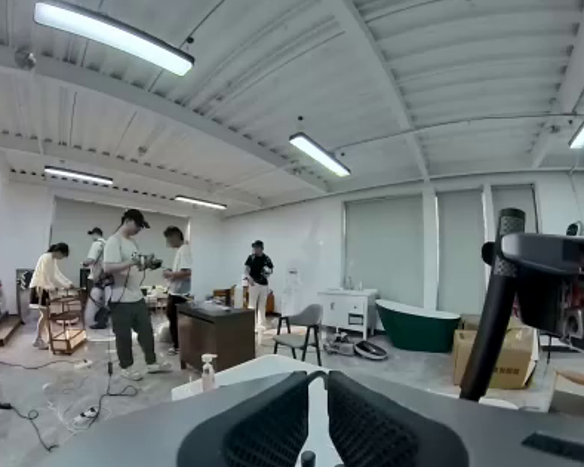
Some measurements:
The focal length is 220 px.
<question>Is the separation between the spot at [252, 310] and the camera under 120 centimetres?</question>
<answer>no</answer>
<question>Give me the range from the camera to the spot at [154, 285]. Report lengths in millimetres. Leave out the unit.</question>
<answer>6048</answer>
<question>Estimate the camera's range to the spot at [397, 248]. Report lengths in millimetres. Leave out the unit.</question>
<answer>3822</answer>
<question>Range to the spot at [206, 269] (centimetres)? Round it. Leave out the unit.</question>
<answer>614</answer>
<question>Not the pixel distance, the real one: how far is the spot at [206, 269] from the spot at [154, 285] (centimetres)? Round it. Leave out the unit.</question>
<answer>172</answer>
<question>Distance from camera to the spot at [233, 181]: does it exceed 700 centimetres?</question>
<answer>no</answer>
